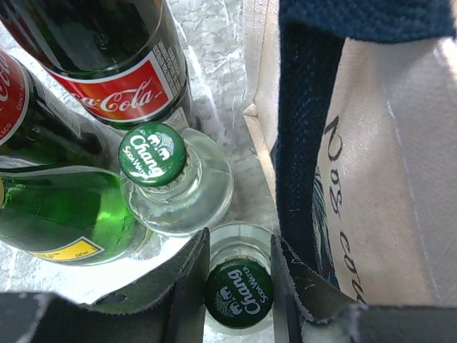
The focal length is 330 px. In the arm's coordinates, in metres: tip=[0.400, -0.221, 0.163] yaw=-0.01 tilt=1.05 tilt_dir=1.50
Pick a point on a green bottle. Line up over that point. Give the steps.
Green bottle: at (67, 216)
Going straight down, the gripper lands at: (243, 240)
Gap right in the image: about -0.087 m
Gap up in the image: about 0.011 m
Image right, in the arm's axes = (cos(yaw), sin(yaw)) = (cos(-0.01), sin(-0.01)) = (1.000, -0.010)
Image up, in the arm's axes = (-sin(yaw), cos(yaw)) = (0.010, 1.000)
Move = gap right * image right + gap up * image up = -0.087 * (1.000, -0.010) + 0.011 * (0.010, 1.000) = (-0.087, 0.012) m
Target = tip + move = (0.400, -0.221) + (-0.087, 0.012) = (0.313, -0.209) m
Length of the move = sqrt((-0.087)^2 + 0.012^2) = 0.088 m
Lined up before the move (within 0.02 m)? 0.088 >= 0.02, so no
